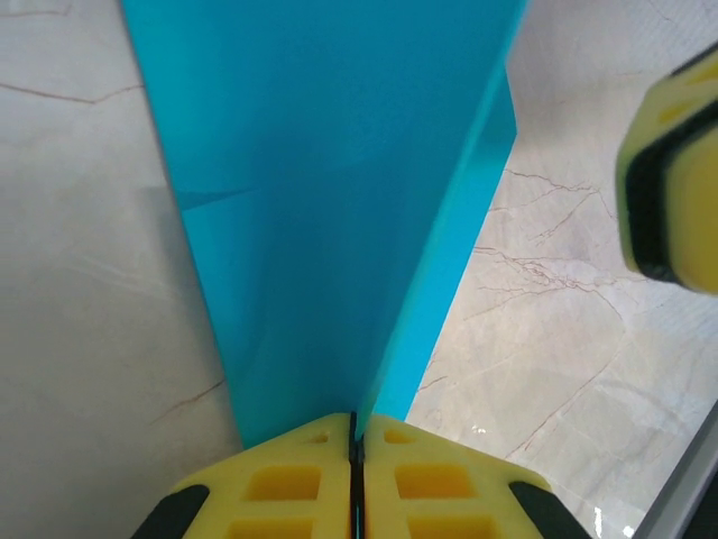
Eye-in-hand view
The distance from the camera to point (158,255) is 7.1 cm.
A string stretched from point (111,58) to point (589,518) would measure 21.3 cm.
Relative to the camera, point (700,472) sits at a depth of 25.6 cm.
